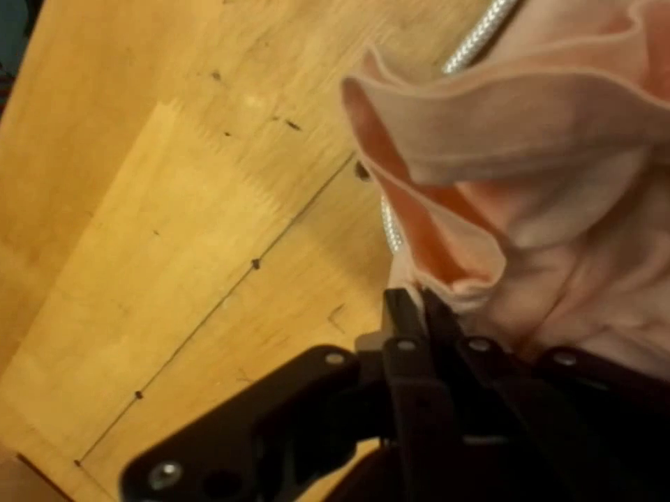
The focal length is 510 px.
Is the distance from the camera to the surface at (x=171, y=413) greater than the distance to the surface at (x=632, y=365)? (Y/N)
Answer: Y
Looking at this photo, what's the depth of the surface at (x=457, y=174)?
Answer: The depth is 15.1 cm.
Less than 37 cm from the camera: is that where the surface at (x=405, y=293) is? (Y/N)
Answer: Y
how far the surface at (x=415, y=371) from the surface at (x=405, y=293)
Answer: Roughly 4.9 cm.
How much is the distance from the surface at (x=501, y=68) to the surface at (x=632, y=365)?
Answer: My estimate is 9.8 cm.
